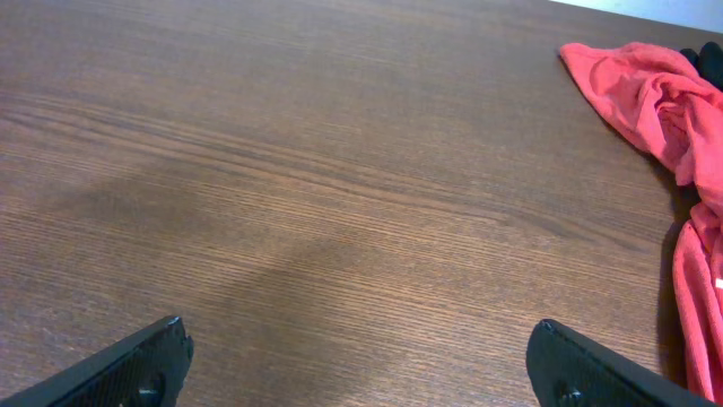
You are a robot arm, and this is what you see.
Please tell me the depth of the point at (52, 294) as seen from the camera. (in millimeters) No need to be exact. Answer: That's 198 mm.
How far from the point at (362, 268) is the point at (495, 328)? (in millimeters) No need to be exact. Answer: Roughly 86 mm in a straight line.
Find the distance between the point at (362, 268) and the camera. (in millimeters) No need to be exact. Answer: Around 229 mm.
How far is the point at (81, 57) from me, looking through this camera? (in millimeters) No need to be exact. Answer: That's 323 mm.
